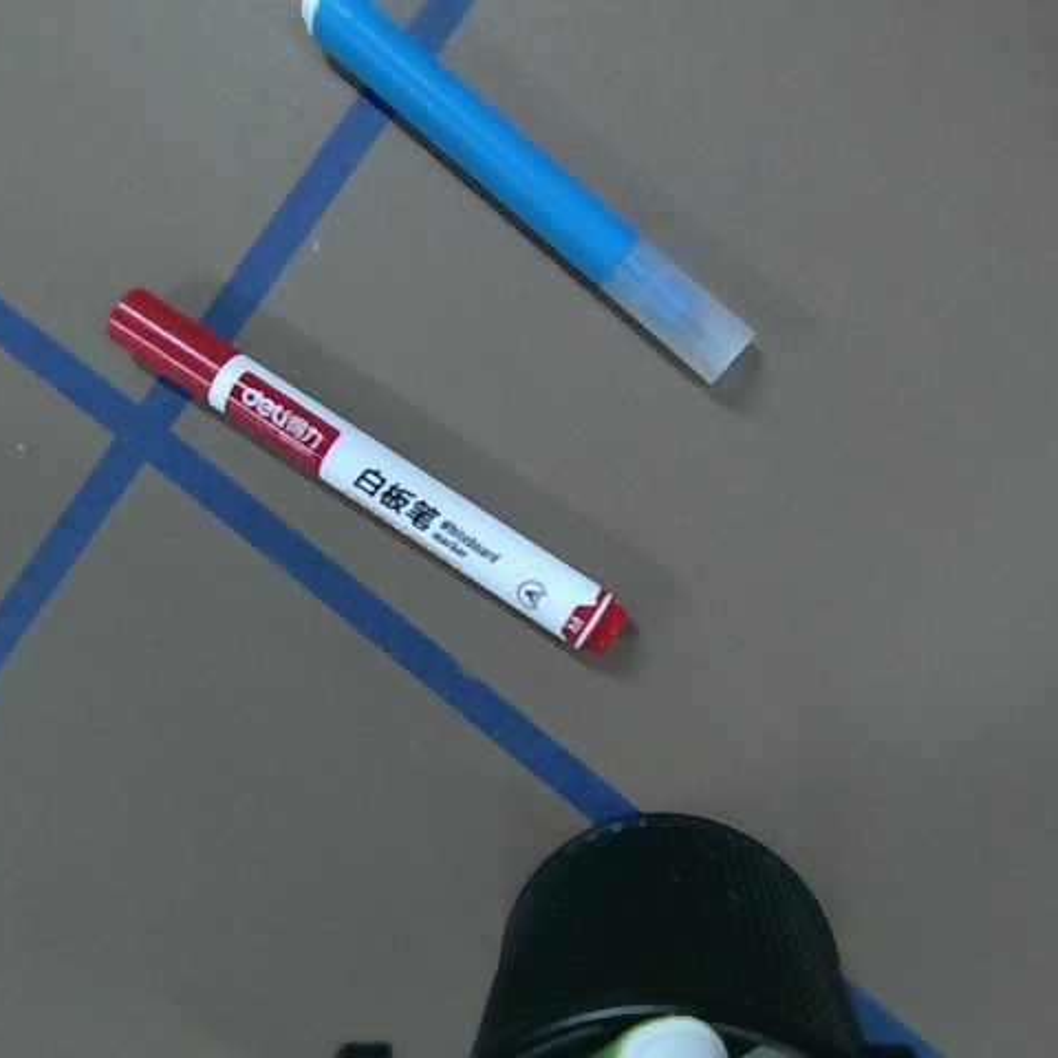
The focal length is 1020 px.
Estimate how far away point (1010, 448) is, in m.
0.237
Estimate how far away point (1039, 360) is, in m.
0.235
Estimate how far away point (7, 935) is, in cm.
27.0
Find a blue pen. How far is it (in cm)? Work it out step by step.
Pixel: (477, 137)
Opposite edges: (500, 201), (543, 151)
Size in the image = √((543 − 500)² + (201 − 151)²) = 66 px
Real size ≈ 1.5 cm
Distance from the camera = focal length × real size / size in the image = 1020 × 1.5 / 66 = 23.2 cm
